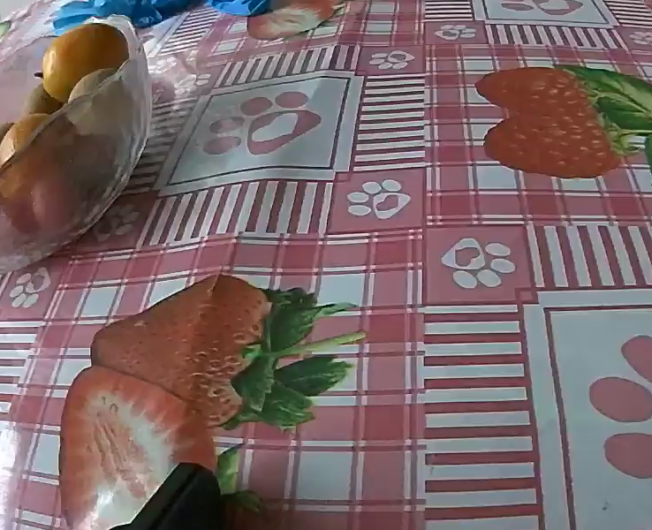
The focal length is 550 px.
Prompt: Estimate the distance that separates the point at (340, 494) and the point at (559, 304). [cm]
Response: 7.5 cm.

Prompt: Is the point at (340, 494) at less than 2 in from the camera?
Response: Nope.

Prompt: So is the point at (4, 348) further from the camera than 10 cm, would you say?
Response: Yep.

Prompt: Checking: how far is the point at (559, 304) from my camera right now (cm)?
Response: 13.3 cm.

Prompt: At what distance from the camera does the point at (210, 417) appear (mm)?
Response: 132 mm.

